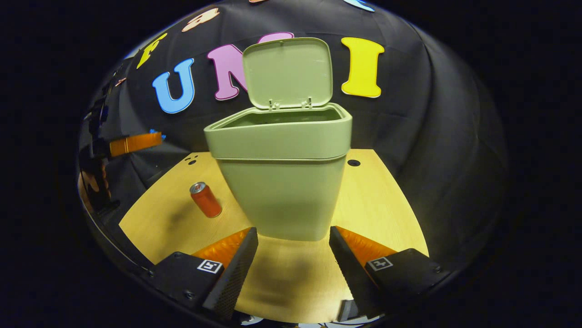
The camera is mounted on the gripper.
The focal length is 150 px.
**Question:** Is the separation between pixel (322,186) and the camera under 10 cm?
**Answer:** No

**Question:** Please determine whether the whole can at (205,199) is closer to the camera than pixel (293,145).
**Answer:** No

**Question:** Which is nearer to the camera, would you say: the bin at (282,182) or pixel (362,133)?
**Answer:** The bin at (282,182)

